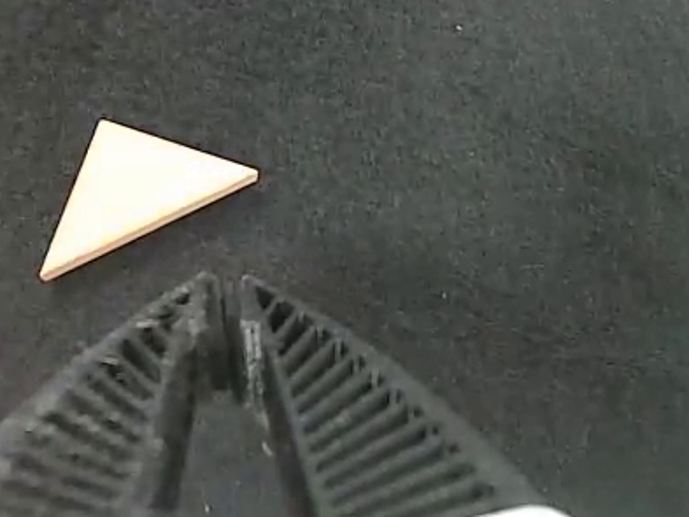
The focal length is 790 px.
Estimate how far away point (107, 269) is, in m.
0.17
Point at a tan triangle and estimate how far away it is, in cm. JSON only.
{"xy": [146, 193], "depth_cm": 16.6}
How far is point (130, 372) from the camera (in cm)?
10.5
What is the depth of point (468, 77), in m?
0.19
